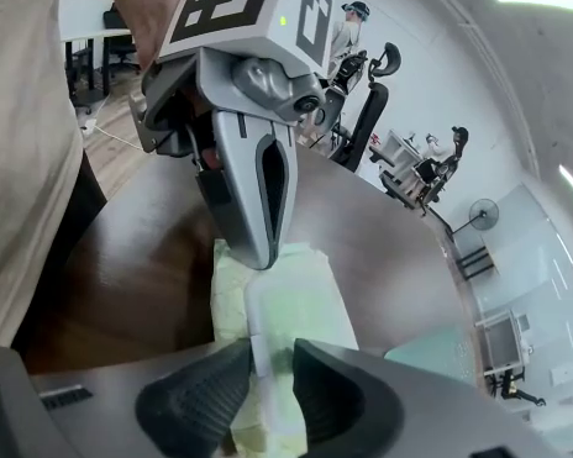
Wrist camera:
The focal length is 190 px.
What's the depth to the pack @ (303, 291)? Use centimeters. 13.8 centimeters
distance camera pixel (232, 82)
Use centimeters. 8.0 centimeters
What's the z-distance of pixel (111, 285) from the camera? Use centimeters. 11.3 centimeters
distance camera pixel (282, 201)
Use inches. 5.7 inches
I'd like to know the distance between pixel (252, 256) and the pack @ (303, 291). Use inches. 2.0 inches
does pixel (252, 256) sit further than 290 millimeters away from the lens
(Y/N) N
